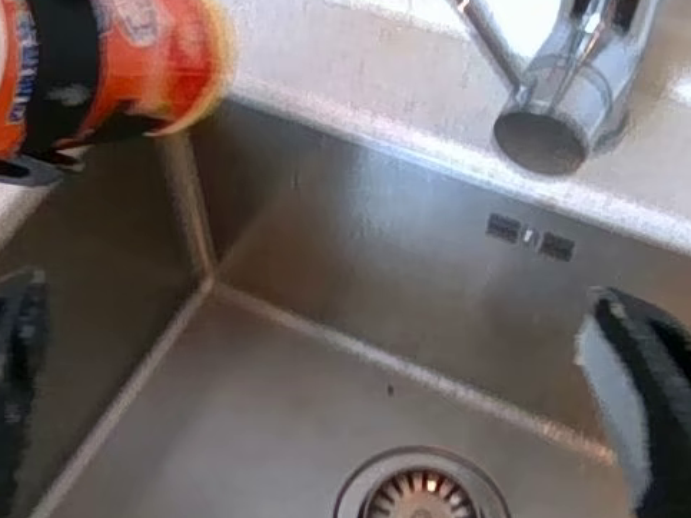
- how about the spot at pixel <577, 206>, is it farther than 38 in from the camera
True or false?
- False
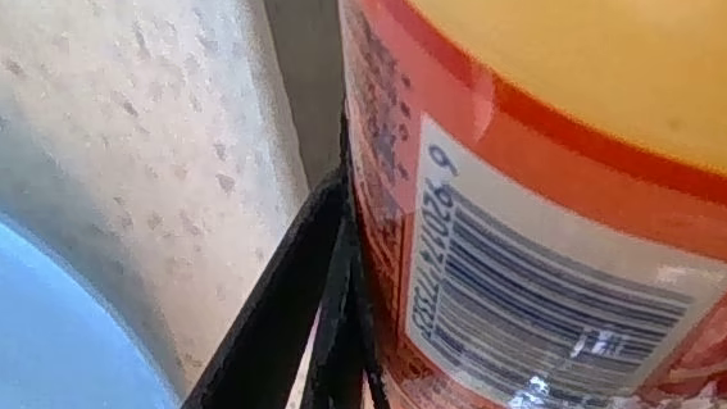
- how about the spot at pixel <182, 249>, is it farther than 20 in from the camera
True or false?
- False
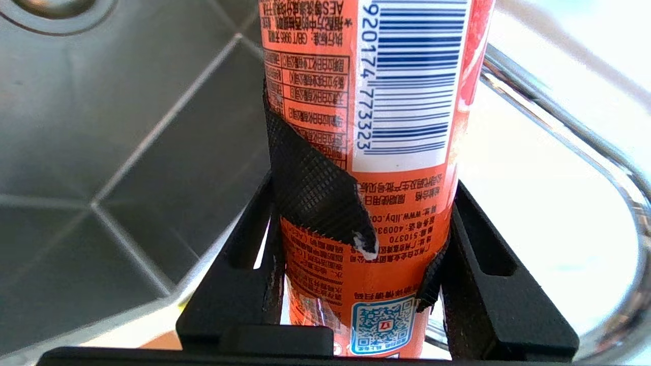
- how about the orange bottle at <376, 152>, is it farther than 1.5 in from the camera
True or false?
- True
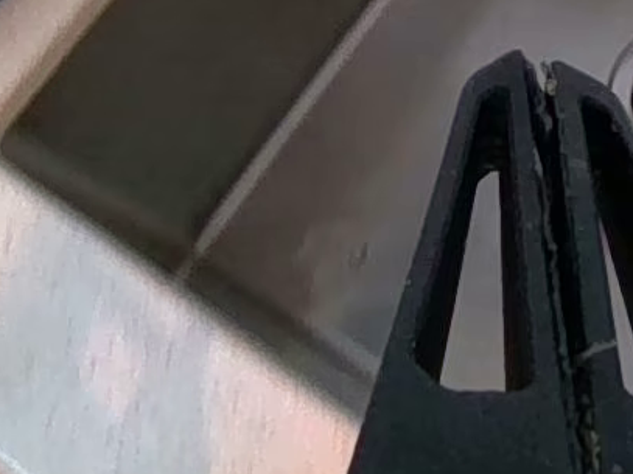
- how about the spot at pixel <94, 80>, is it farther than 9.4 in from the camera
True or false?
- True
